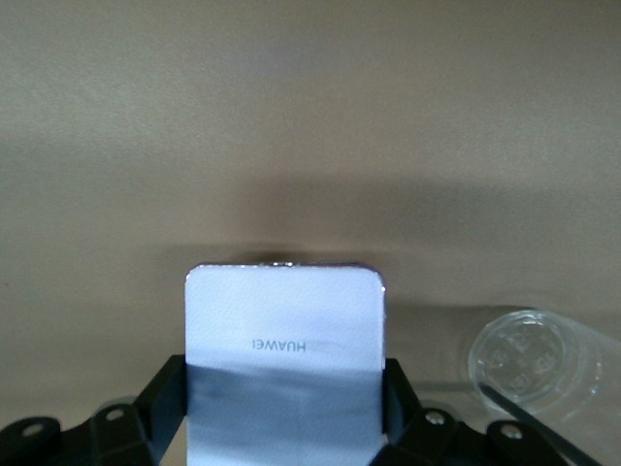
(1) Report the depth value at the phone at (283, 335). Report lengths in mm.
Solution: 137 millimeters.
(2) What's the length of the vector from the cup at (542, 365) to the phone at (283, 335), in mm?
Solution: 159 millimeters.
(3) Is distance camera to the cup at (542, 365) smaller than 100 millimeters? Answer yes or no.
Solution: No.
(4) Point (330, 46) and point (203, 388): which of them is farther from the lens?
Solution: Point (330, 46).
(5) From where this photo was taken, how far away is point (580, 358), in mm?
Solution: 207 millimeters.
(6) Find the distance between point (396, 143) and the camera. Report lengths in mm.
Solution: 178 millimeters.
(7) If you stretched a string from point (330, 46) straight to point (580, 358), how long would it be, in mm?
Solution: 212 millimeters.
